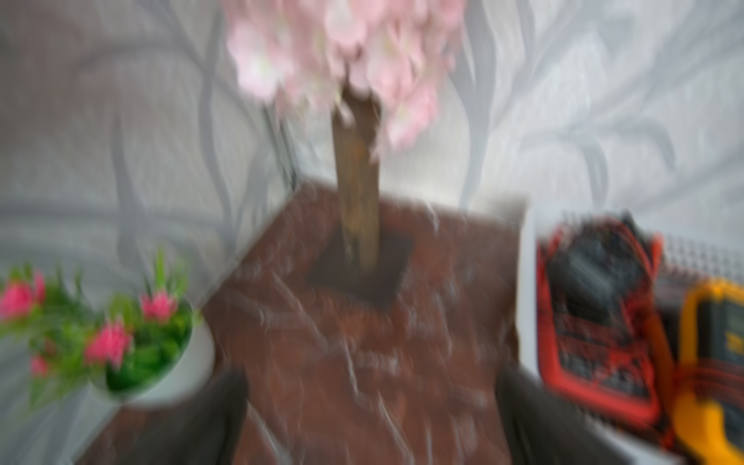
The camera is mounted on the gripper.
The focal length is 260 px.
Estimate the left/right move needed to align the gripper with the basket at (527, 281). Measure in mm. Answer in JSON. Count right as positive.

{"right_mm": 167}

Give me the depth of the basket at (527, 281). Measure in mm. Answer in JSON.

{"value_mm": 275}

